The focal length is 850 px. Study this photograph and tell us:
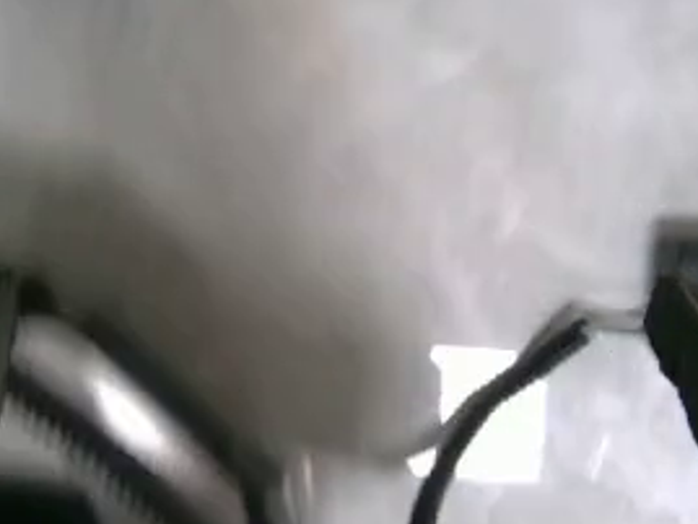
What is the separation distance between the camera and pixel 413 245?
68.2cm

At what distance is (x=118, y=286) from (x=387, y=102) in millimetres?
265

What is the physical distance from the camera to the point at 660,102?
25.32 inches

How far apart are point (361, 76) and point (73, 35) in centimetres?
22.4

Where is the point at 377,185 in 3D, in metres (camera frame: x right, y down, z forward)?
(0.021, -0.058, 0.670)

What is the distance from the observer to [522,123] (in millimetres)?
651

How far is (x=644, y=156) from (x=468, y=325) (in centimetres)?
18.1

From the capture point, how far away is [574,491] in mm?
690

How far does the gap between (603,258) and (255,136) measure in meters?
0.283

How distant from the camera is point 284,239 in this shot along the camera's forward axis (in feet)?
2.238

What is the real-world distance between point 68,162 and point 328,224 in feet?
0.701

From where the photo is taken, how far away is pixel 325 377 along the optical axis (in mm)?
705

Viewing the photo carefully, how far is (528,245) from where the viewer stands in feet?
2.203

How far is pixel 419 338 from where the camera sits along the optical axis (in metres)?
0.695

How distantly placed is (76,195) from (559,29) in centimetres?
38.9

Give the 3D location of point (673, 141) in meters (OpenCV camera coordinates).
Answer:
(0.235, -0.087, 0.648)

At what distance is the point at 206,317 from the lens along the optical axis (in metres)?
0.699

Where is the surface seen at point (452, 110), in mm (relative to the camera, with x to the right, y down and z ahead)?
(76, -112, 653)
